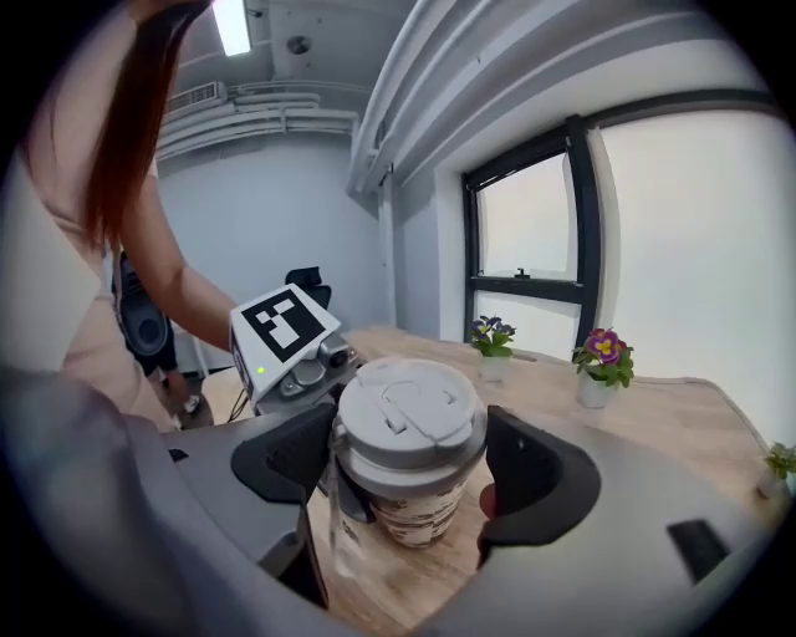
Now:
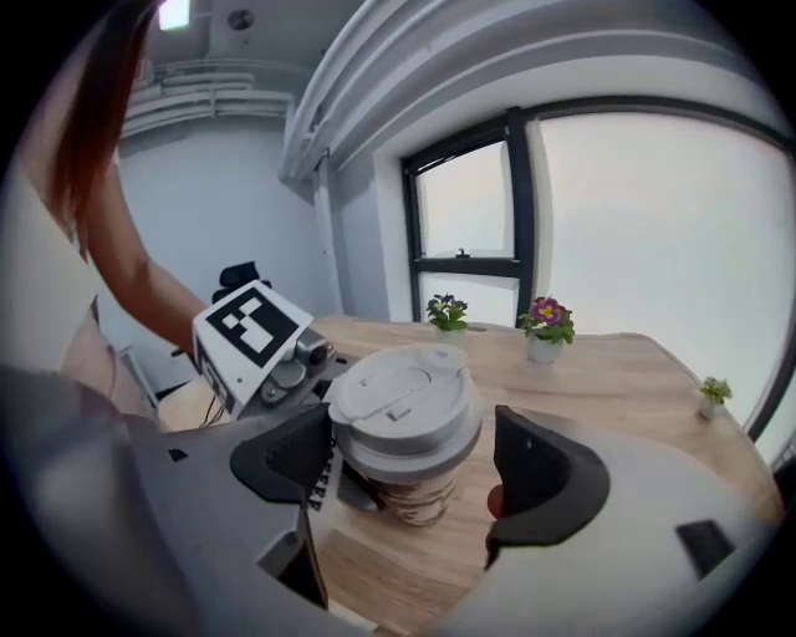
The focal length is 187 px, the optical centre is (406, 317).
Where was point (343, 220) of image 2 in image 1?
[405, 235]
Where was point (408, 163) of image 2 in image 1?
[469, 179]
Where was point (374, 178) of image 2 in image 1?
[435, 194]
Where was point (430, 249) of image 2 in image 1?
[489, 267]
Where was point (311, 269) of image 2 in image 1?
[371, 278]
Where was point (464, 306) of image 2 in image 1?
[511, 331]
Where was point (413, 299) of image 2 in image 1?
[466, 318]
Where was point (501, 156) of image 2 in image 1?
[563, 169]
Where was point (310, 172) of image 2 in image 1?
[375, 187]
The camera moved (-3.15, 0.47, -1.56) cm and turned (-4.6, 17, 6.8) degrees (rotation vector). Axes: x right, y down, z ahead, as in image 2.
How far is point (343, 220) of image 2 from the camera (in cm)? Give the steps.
In image 1: (405, 235)
Lens distortion: too large to triangulate
Depth by eye: about 173.0 cm
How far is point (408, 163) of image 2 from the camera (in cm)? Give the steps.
In image 1: (469, 179)
Lens distortion: too large to triangulate
Depth by eye: about 124.2 cm
